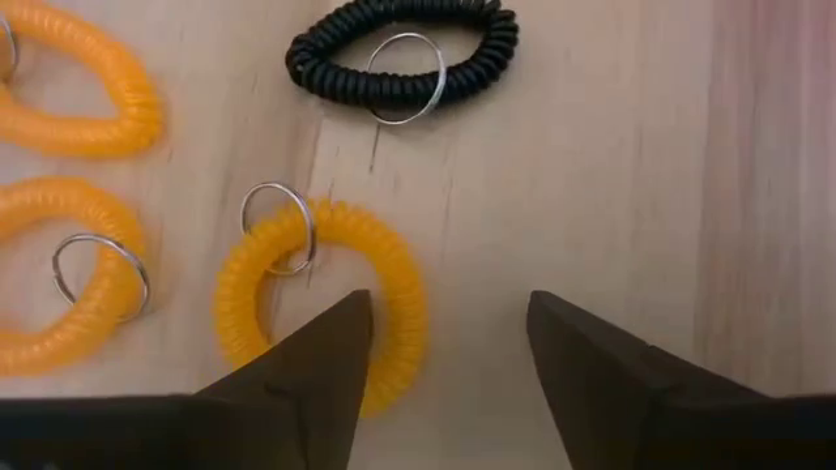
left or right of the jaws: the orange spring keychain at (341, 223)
To center on the orange spring keychain at (341, 223), the arm must translate left.

